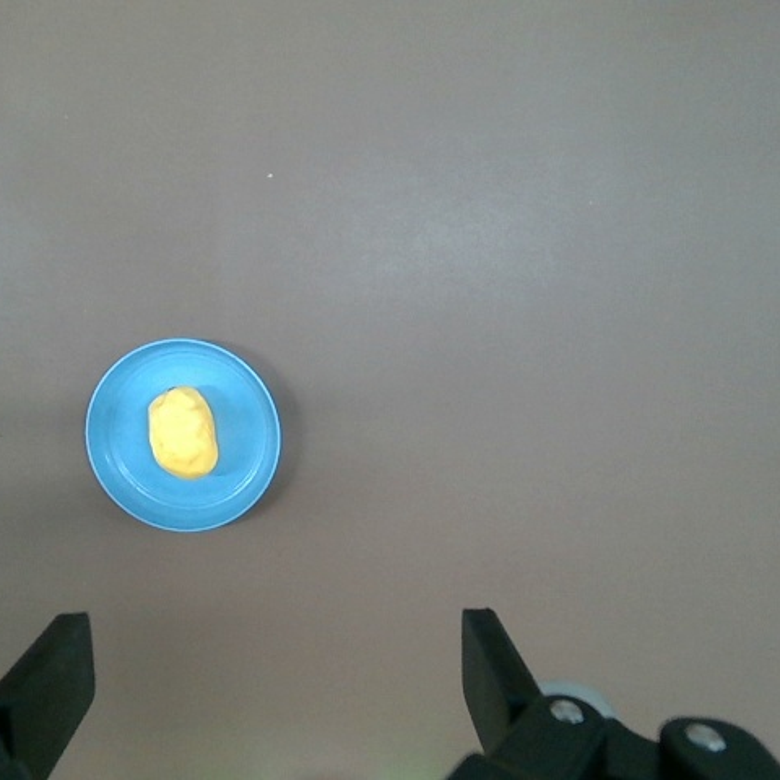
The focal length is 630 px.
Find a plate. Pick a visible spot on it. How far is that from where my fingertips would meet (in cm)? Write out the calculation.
Where the fingertips would meet: pixel (277, 621), depth: about 16.4 cm
Plate: pixel (169, 502), depth: about 65.2 cm
Ahead = object depth - fingertip depth = 65.2 - 16.4 = 48.8 cm
Right of the fingertips: about -14.4 cm
Down from the fingertips: about 5.5 cm
Distance = sqrt(ahead^2 + right^2 + down^2) = sqrt(48.8^2 + (-14.4)^2 + 5.5^2) = 51.2 cm
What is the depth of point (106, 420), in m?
0.64
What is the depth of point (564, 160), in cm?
60.1
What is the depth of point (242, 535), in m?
0.67
